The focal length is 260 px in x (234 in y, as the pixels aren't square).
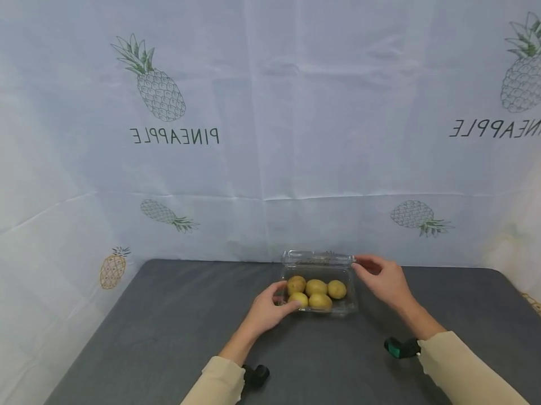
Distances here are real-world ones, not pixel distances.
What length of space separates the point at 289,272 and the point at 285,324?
0.434ft

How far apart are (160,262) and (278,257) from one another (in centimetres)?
36.4

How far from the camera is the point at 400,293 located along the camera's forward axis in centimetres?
48.1

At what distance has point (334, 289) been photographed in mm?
634

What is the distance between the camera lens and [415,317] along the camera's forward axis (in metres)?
0.448

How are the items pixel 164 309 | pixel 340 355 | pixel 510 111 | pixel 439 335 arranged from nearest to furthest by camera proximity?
pixel 439 335 → pixel 510 111 → pixel 340 355 → pixel 164 309

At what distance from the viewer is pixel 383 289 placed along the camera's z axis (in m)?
0.493

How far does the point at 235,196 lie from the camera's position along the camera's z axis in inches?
23.30

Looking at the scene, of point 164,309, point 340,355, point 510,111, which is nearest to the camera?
point 510,111

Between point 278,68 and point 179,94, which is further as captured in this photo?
point 179,94

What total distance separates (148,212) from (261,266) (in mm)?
360

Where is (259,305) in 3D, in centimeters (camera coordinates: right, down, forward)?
(-2.2, 23.6, 53.1)

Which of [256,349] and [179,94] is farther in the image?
[256,349]

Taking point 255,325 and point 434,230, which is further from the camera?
point 434,230

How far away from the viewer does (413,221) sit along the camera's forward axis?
62.9 centimetres

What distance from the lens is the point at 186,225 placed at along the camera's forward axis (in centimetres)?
67.9

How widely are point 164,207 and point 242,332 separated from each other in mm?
371

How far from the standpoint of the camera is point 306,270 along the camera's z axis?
2.170ft

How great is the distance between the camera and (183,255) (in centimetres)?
77.4

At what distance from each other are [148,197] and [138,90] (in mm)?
274

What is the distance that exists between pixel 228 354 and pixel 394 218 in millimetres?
484

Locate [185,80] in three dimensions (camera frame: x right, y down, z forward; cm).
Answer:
(-14.8, -23.6, 44.8)

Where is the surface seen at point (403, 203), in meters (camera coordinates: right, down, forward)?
(0.306, 0.002, 0.601)
